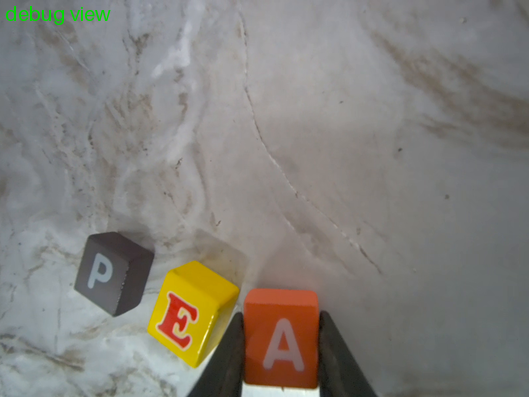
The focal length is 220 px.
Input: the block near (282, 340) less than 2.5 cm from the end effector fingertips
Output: yes
